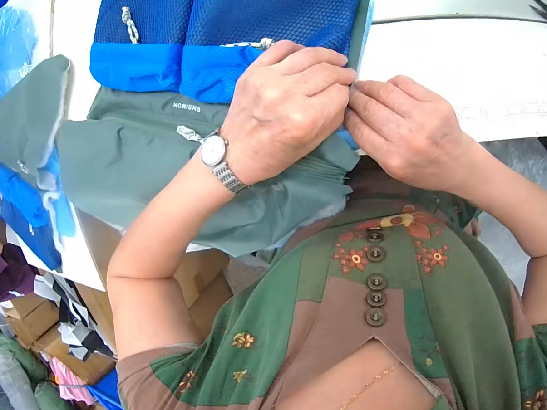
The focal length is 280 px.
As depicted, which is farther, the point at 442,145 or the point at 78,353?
the point at 78,353

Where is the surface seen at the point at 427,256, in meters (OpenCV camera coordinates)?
(0.121, 0.043, 0.195)

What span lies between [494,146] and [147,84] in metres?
0.641

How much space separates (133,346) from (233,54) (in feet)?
0.881

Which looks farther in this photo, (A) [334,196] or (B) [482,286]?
(A) [334,196]

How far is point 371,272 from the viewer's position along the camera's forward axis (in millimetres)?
208

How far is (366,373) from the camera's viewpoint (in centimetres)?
15.8

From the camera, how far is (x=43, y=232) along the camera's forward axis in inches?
16.25

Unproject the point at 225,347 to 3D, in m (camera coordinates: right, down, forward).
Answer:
(-0.037, 0.111, 0.197)

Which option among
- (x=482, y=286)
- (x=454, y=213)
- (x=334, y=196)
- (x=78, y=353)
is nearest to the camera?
(x=482, y=286)

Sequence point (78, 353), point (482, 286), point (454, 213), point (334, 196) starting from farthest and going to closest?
point (78, 353) > point (454, 213) > point (334, 196) > point (482, 286)

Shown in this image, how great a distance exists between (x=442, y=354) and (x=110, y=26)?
17.24 inches

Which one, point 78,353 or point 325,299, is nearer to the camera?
point 325,299

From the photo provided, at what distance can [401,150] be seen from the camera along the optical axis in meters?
0.181

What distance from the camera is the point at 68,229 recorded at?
41.4 cm

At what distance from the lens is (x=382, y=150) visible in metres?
0.192

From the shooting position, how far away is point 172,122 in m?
0.276

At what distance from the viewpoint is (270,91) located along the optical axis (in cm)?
16.4

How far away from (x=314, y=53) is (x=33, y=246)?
2.048ft

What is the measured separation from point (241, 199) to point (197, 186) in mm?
99

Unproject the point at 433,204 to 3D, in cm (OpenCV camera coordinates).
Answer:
(22.9, 0.3, 35.7)

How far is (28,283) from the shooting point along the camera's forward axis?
0.766 meters

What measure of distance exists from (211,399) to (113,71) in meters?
0.326
